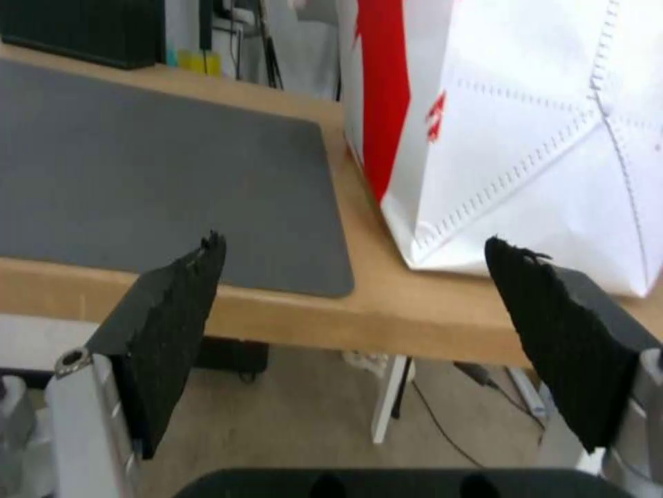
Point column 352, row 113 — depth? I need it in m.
0.30
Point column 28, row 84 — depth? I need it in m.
0.40
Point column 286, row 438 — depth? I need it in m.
1.03
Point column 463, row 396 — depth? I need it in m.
1.30
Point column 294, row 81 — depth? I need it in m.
2.70
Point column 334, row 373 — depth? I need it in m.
1.26
